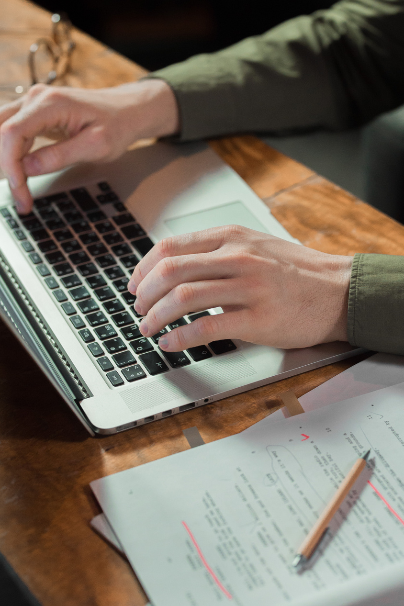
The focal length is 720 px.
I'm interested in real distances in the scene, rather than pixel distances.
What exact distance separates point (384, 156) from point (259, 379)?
0.82m

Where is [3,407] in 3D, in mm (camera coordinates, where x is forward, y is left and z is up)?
(623, 171, -90)

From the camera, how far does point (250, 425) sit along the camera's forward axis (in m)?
0.60

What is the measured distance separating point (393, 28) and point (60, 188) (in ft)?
1.83

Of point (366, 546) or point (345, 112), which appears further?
point (345, 112)

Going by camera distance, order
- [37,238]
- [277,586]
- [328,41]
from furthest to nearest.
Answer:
[328,41], [37,238], [277,586]

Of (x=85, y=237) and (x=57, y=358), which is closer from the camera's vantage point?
(x=57, y=358)

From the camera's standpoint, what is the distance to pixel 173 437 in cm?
59

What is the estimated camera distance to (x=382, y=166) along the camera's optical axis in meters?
1.34

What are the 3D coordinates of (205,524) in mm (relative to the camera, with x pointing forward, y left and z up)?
(513, -2, -158)

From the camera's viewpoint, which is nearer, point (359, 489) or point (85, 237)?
point (359, 489)

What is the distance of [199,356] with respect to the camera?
65cm

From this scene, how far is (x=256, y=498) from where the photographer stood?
0.53 m

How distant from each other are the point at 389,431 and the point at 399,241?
286 millimetres

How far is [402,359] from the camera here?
657 mm

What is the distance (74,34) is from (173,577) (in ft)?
3.21

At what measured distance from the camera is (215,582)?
0.48 m

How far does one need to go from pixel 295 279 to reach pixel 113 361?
0.18 metres

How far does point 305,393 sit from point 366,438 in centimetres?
7

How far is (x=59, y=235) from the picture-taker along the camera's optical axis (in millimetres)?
795

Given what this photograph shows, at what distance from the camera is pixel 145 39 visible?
266 centimetres

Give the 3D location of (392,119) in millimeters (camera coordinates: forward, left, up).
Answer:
(1297, -345, 333)

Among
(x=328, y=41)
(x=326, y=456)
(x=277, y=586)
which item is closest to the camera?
(x=277, y=586)
